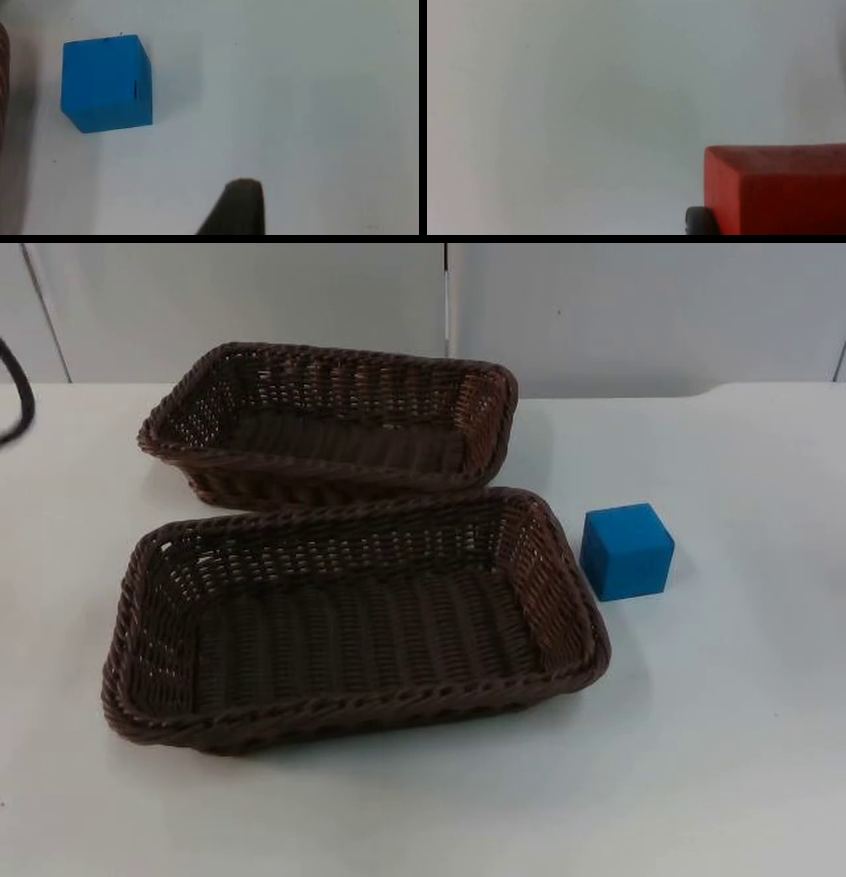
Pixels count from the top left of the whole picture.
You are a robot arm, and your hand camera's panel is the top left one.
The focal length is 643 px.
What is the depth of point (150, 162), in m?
0.458
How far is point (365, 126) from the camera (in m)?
0.466
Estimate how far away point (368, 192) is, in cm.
44.4
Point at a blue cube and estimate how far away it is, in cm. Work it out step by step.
Position in the image: (108, 83)
Endpoints: (100, 38), (110, 129)
Apparent size = √((110 − 100)² + (129 − 38)²) = 92 px
True size ≈ 6.5 cm
Distance = focal length × true size ÷ apparent size = 643 × 6.5 ÷ 92 = 45.4 cm
